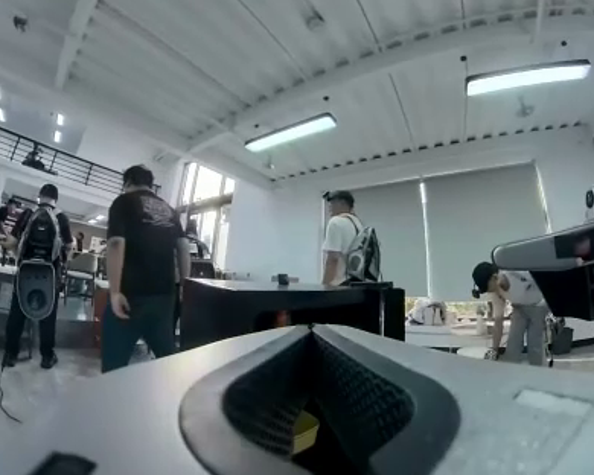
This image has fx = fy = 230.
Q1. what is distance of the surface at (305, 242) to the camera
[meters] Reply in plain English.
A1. The estimated depth of the surface at (305, 242) from the camera is 4.075 m.

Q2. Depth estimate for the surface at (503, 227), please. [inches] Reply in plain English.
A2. Along the camera's viewing axis, the surface at (503, 227) is 104.9 in out.

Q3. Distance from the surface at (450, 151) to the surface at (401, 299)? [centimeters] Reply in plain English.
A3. distance from the surface at (401, 299) to the surface at (450, 151) is roughly 332.8 cm

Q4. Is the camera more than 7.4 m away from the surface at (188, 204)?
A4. nope

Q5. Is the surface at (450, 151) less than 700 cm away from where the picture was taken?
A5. yep

